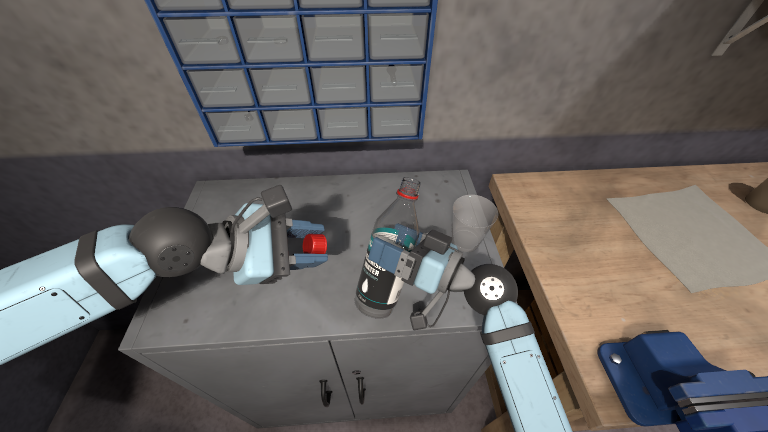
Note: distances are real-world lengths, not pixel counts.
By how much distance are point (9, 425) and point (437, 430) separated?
1.527m

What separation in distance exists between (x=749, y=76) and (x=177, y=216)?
3.946 ft

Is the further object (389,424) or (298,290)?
(389,424)

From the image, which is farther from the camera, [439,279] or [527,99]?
[527,99]

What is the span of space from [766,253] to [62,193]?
5.833 ft

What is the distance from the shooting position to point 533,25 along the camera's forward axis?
0.639 metres

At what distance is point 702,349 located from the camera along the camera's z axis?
1.971 ft

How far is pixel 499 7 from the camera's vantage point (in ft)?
2.003

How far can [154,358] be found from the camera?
61.7cm

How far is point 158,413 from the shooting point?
50.64 inches

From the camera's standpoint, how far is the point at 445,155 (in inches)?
34.22

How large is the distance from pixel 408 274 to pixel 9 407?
1.605 meters

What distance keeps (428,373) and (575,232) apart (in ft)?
1.672

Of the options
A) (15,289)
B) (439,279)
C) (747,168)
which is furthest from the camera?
(747,168)

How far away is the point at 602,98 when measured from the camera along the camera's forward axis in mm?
772

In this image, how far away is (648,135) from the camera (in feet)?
2.842

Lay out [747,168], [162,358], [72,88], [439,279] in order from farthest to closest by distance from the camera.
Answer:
[747,168] → [72,88] → [162,358] → [439,279]

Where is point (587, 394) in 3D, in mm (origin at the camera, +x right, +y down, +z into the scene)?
(352, 309, 555)

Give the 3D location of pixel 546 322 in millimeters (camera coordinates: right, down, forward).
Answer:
(342, 224, 675)

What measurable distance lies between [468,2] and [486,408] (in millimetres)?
1399

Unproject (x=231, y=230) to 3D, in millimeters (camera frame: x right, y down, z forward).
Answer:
(-176, 17, 370)

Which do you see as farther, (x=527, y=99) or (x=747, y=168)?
(x=747, y=168)

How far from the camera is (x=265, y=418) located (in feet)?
3.589
